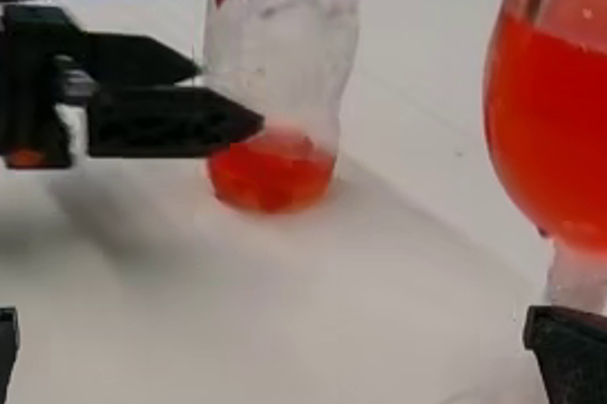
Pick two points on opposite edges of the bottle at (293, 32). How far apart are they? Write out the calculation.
Real span ≈ 6.5 cm
Endpoints: (206, 32), (358, 32)
Apparent span = 358 − 206 = 152 px
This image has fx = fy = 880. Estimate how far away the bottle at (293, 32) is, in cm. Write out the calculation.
Depth = focal length × real span ÷ apparent span = 880 × 6.5 ÷ 152 = 37.6 cm
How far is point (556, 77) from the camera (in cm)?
18.9
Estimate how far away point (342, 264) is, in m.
0.371
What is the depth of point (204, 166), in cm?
44.7
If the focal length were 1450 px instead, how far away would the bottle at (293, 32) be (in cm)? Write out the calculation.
Depth = focal length × real span ÷ apparent span = 1450 × 6.5 ÷ 152 = 62.0 cm
